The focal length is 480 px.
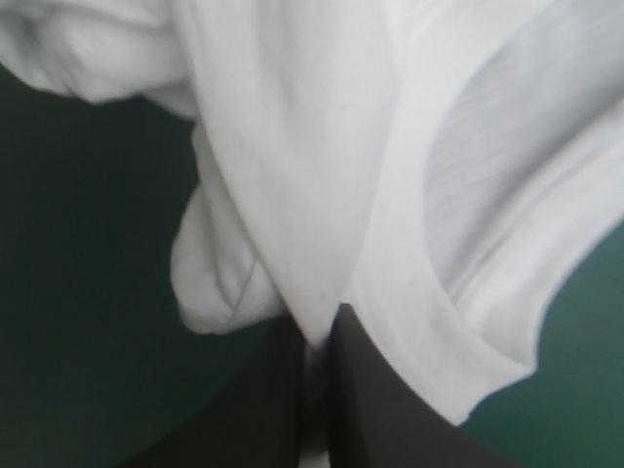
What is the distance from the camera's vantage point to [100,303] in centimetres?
16.1

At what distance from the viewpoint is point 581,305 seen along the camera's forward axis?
153mm

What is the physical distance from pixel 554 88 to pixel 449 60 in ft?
0.103

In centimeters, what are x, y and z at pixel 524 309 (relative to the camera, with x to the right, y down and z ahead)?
(6.5, 3.0, 14.7)

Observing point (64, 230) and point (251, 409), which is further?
point (64, 230)

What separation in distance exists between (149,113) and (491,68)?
97 mm

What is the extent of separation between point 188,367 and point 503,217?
0.113 meters

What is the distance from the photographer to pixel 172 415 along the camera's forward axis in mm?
171

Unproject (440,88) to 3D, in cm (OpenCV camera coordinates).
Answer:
(3.4, -3.3, 12.9)

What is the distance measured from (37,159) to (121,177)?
25 mm

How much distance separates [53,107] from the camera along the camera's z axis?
14.2 cm

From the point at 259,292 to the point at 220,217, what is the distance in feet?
0.065

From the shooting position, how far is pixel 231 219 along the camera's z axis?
0.114 meters

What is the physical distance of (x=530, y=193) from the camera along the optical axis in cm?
13.9

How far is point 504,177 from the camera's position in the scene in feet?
0.454

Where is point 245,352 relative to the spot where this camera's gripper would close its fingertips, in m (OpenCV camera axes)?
(-0.023, 0.016, 0.041)

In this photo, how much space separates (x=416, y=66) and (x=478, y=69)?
1.8 cm

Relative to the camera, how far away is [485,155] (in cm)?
13.7

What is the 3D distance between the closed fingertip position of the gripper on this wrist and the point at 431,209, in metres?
0.049

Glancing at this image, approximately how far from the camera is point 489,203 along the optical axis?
13.9 centimetres

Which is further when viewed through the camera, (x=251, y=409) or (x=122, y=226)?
(x=122, y=226)

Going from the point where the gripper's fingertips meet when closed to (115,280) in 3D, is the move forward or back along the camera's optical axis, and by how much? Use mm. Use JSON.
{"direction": "forward", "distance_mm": 36}

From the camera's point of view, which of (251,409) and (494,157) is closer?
(251,409)

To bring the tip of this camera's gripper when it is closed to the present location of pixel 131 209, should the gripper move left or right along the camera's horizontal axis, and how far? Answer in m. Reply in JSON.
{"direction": "left", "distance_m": 0.057}

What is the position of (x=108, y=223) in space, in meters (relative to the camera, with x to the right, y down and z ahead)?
(-0.063, 0.004, 0.152)
